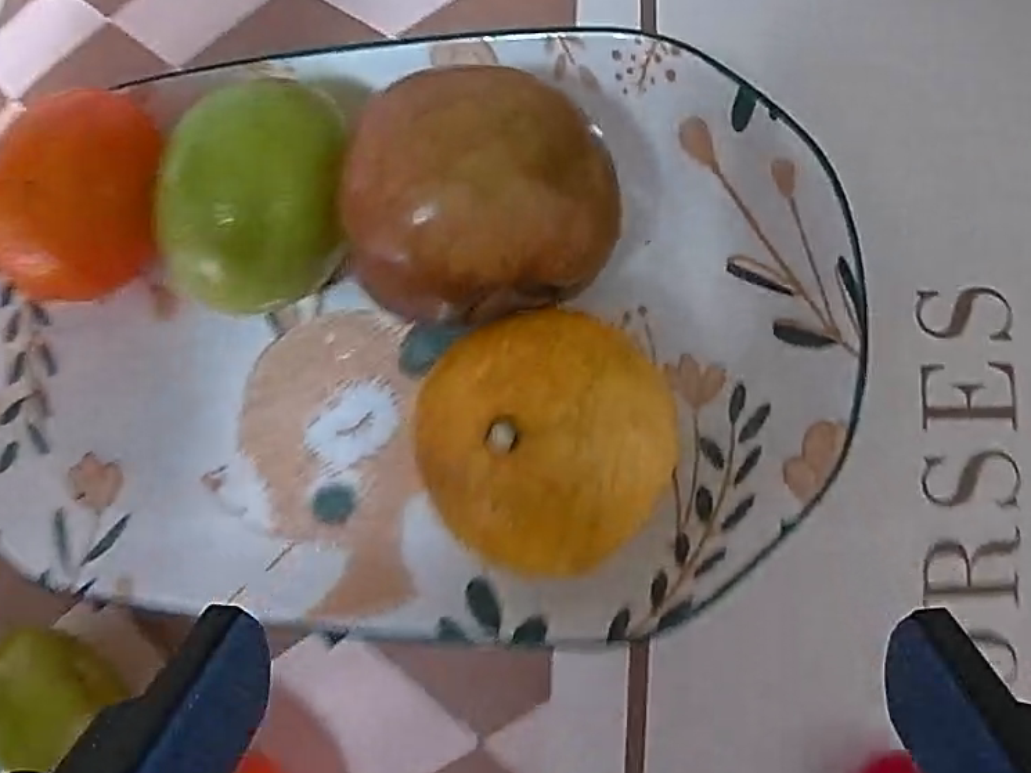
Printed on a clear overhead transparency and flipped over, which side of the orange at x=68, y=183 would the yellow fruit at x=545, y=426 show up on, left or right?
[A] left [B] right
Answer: [A]
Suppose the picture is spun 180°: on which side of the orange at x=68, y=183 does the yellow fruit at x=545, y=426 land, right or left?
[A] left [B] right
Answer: [A]
